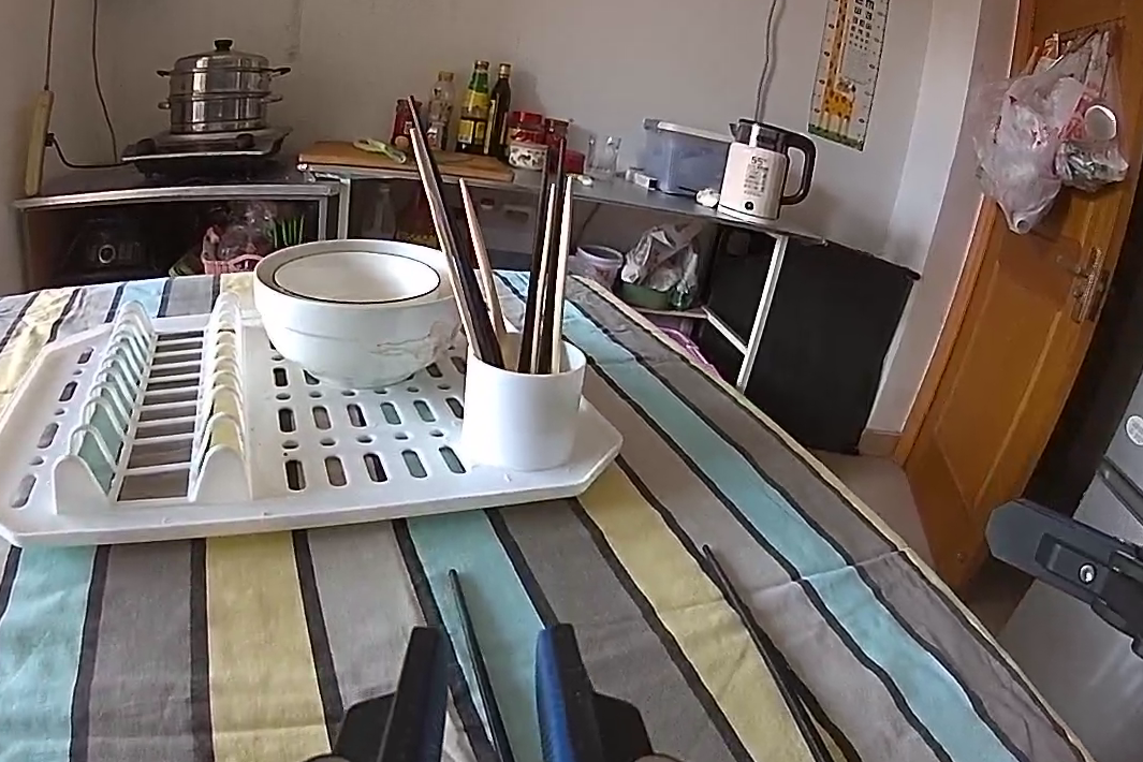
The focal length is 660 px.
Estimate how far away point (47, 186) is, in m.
1.05
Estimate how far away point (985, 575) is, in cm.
137.0
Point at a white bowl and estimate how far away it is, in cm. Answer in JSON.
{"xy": [356, 310], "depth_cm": 35.1}
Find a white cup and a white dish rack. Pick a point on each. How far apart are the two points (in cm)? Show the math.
White cup: at (517, 422), depth ≈ 33.4 cm
White dish rack: at (142, 427), depth ≈ 34.7 cm
Difference in the image plane ≈ 21.7 cm
Depth difference = 34.7 − 33.4 = 1.3 cm
Distance = √(difference in the image plane² + depth difference²) = √(21.7² + 1.3²) = 21.7 cm
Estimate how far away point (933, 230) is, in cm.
150.7
